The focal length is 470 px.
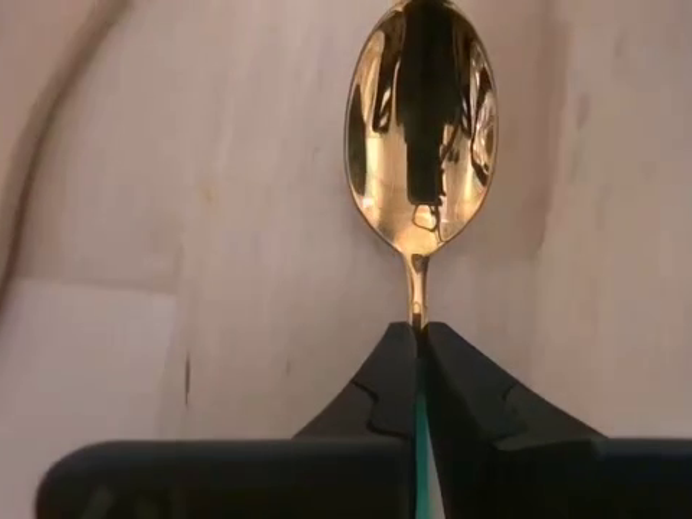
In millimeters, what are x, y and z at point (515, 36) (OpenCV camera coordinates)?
(50, -65, 132)

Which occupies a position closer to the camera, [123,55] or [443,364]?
[443,364]

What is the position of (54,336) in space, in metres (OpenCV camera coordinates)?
(-0.071, 0.019, 0.118)

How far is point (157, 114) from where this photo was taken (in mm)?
126

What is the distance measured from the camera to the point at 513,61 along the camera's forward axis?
13.2 centimetres

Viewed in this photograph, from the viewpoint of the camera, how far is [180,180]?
124 millimetres

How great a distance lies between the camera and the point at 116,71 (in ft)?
0.416

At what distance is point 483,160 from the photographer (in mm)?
106

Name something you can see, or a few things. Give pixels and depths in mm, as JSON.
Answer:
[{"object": "gold spoon", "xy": [420, 116], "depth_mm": 106}]

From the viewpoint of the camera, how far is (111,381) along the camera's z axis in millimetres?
117

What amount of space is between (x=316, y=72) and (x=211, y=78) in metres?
0.028

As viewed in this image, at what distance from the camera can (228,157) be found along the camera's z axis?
0.411 ft

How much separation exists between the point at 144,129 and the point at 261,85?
0.032 metres

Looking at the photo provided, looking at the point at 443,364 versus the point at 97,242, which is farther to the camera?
the point at 97,242

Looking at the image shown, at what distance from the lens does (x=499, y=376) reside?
0.246 feet

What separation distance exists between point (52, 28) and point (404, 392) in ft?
0.422
